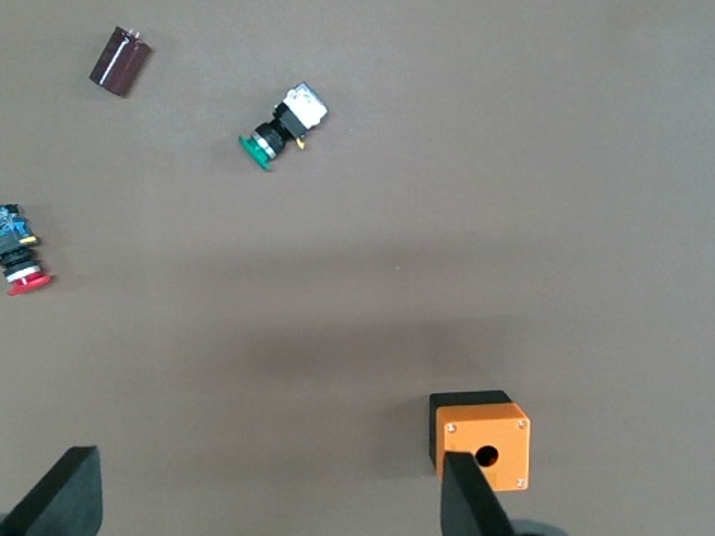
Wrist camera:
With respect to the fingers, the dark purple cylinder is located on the left.
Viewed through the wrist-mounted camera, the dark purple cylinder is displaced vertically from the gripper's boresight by 179mm up.
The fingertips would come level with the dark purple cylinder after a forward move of 354mm.
